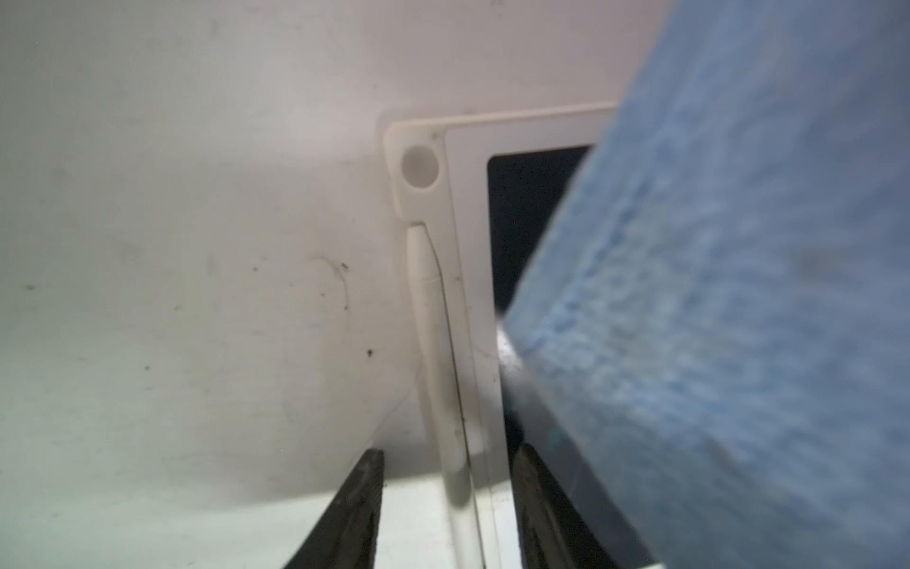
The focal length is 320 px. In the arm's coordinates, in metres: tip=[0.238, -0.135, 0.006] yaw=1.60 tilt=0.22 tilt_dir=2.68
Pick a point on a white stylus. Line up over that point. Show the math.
White stylus: at (424, 277)
Where the gripper would land: (449, 460)
Gap right in the picture ~ -0.005 m
Gap up in the picture ~ 0.054 m
Picture right, in the arm's axes = (cos(yaw), sin(yaw)) = (cos(1.60), sin(1.60)) = (-0.029, 1.000)
Picture up, in the arm's axes = (-sin(yaw), cos(yaw)) = (-1.000, -0.029)
Move = gap right * picture right + gap up * picture up = -0.005 * (-0.029, 1.000) + 0.054 * (-1.000, -0.029) = (-0.054, -0.007) m
New position = tip + move = (0.238, -0.135) + (-0.054, -0.007) = (0.184, -0.142) m
Distance to move = sqrt((-0.054)**2 + (-0.007)**2) = 0.054 m
Lined up before the move (within 0.02 m)? 0.054 >= 0.02, so no
